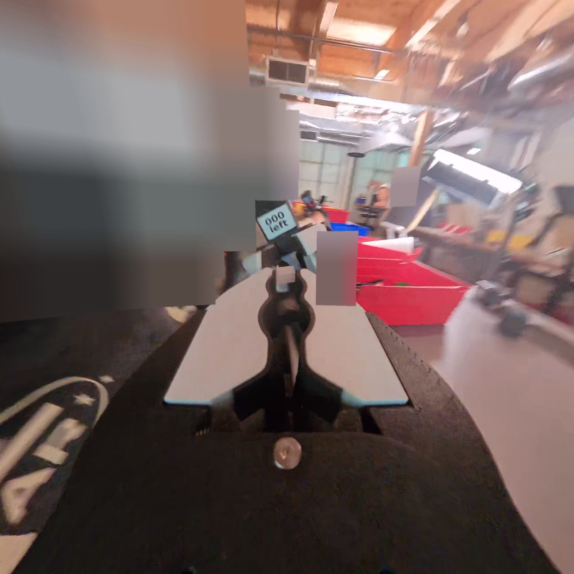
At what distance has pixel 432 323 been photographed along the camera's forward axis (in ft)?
1.870

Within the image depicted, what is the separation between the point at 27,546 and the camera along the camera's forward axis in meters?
0.119

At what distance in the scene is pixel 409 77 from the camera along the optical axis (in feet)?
13.984

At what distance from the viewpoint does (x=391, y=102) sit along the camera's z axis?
4191 millimetres

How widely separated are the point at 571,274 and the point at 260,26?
15.056 ft

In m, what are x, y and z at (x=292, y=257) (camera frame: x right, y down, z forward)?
(0.006, -0.032, 0.265)

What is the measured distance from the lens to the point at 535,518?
0.229m

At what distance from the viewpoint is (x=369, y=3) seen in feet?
10.536

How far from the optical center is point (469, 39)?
369.5cm

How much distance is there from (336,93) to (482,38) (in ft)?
7.198

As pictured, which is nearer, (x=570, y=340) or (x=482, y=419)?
(x=482, y=419)

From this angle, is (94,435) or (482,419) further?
(482,419)

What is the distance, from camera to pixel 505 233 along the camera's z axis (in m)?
0.840

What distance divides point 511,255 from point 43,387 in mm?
2534

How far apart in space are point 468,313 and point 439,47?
5.474 m

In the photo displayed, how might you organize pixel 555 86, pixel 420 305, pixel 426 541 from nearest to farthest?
pixel 426 541
pixel 420 305
pixel 555 86

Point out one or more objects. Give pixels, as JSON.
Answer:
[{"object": "blue bin", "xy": [351, 226]}]

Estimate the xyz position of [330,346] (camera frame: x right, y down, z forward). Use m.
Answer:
(0.014, 0.020, 0.079)
